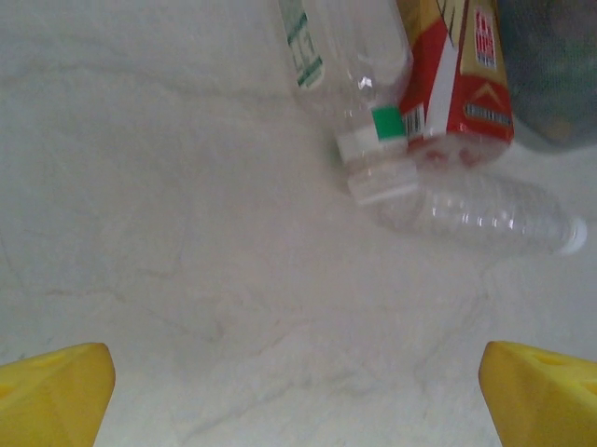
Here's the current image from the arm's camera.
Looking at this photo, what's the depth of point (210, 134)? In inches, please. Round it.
The depth is 8 inches.
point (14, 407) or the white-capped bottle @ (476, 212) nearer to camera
That's point (14, 407).
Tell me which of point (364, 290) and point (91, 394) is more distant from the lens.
Probably point (364, 290).
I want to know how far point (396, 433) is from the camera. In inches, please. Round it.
The camera is 9 inches from point (396, 433).
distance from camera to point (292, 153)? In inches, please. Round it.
The depth is 9 inches.
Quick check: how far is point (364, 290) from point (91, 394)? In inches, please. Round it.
Estimated: 7 inches.
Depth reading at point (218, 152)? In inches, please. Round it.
Maybe 8 inches.
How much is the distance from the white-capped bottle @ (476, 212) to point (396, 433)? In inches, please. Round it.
Just about 6 inches.
